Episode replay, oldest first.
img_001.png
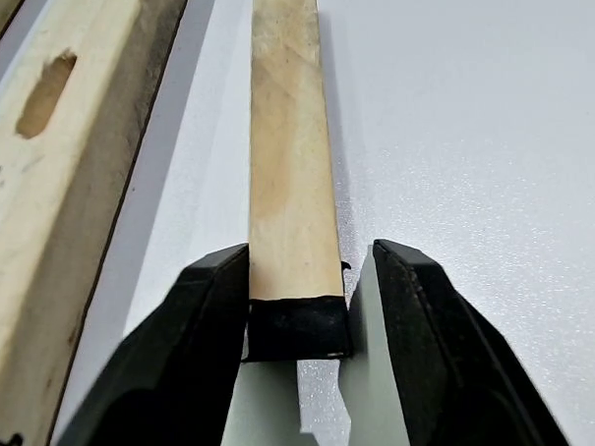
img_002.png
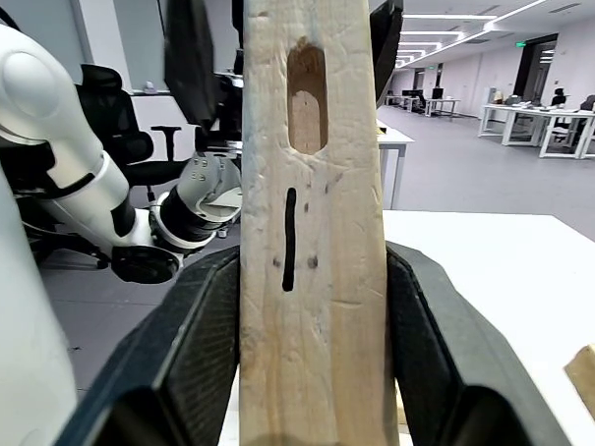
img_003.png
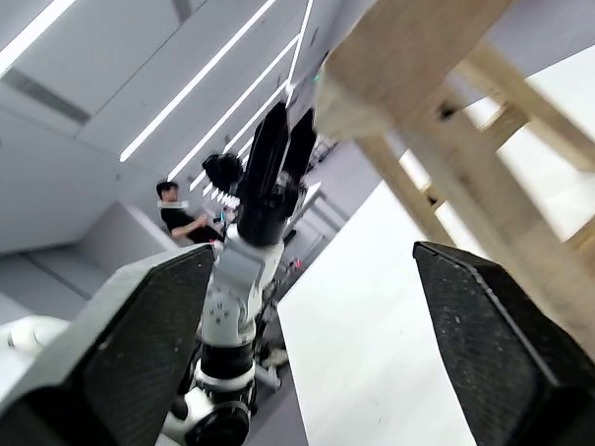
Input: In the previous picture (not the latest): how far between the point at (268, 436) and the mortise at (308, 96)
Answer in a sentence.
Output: It's about 3.7 inches.
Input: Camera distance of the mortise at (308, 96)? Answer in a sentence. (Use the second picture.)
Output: It's roughly 3.7 inches from the lens.
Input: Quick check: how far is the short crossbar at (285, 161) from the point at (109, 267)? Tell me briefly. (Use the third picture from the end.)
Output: Around 3.2 inches, point to point.
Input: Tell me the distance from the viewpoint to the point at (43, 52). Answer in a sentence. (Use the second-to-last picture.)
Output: Its depth is about 9.3 inches.
